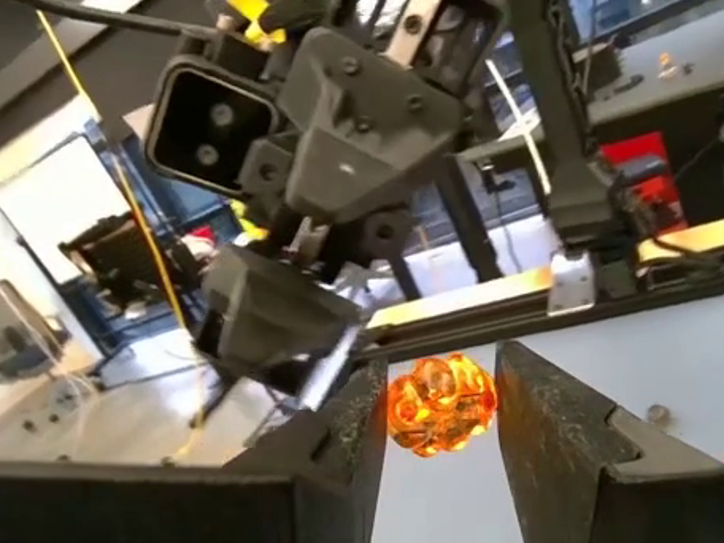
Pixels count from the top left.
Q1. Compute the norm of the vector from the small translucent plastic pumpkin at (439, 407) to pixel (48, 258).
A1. 4050 millimeters

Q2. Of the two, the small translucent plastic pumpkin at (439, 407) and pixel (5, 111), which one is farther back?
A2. Pixel (5, 111)

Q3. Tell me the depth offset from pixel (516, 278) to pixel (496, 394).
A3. -642 millimeters

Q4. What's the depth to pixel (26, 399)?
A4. 3974 millimeters

